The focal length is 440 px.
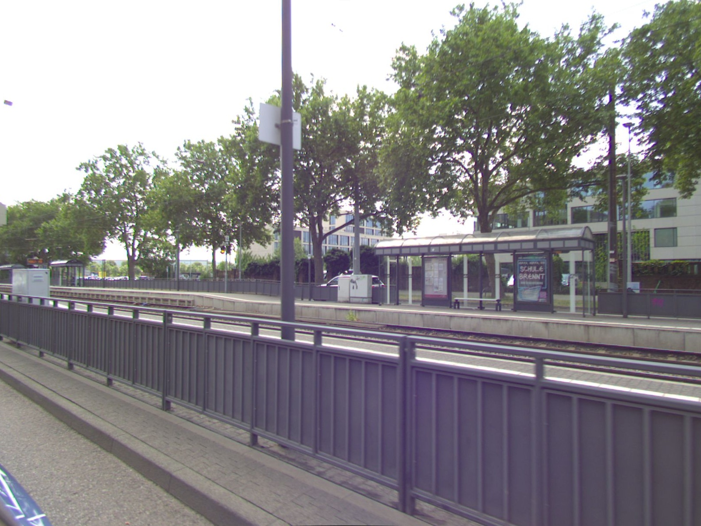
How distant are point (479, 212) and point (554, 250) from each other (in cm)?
1316

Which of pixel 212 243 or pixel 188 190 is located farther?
pixel 212 243

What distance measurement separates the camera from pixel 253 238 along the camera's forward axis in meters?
47.5

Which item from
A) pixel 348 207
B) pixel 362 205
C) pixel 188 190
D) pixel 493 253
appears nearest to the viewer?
pixel 493 253

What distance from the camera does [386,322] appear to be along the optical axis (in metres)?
15.7

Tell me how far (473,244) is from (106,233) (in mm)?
58497

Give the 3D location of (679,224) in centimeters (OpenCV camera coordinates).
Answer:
(4184, -477, 5593)

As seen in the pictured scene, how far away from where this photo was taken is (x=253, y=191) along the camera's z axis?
35837 mm

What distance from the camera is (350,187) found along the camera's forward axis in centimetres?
3456

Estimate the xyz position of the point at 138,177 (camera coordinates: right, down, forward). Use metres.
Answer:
(-28.10, -10.99, 57.62)

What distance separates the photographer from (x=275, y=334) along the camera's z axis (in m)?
13.4

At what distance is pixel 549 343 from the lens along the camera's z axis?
11.8 metres

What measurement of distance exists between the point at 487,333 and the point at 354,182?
71.4 ft

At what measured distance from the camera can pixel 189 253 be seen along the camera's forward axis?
165ft

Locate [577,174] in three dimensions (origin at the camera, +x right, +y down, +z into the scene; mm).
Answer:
(13419, -5100, 25966)

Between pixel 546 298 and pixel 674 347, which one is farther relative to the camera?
pixel 546 298

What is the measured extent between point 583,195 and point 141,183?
52.3 m

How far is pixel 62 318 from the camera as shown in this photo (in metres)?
6.32

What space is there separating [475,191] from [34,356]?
23940mm

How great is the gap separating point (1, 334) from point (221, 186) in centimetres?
3690

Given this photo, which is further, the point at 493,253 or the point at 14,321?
the point at 493,253

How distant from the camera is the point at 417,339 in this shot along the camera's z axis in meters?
12.1

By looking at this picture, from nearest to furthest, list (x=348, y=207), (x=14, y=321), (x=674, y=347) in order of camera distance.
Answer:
(x=14, y=321) < (x=674, y=347) < (x=348, y=207)
